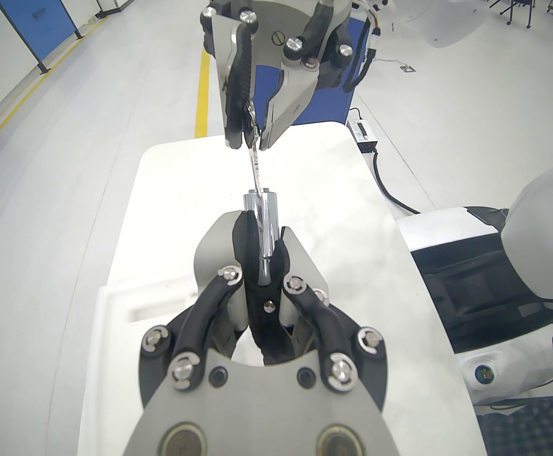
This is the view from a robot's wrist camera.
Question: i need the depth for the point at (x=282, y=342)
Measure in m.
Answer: 0.111 m

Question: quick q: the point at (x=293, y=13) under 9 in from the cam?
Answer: yep

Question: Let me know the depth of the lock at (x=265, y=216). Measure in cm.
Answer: 10.7 cm

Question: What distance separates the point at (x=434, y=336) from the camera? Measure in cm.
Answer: 31.3 cm

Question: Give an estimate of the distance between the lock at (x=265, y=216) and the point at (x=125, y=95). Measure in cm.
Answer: 270.6 cm

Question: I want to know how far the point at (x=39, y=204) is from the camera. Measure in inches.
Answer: 53.2 in

